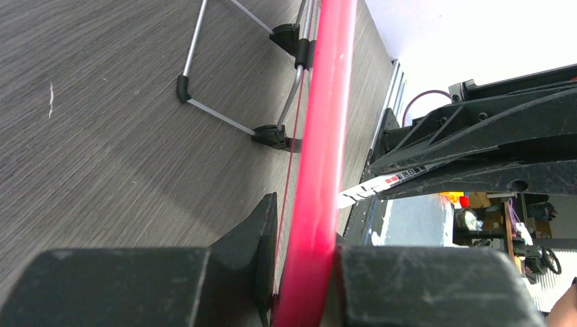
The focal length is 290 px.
### What depth does the camera see point (464, 67) at? Round it.
Somewhere near 78 centimetres.

### What depth does the camera see point (221, 259) at? Round it.
Somewhere near 4 centimetres.

### What depth does the camera see point (99, 146) at? Round it.
Somewhere near 22 centimetres.

### What depth does the camera see point (433, 182) at? Round it.
Somewhere near 19 centimetres.

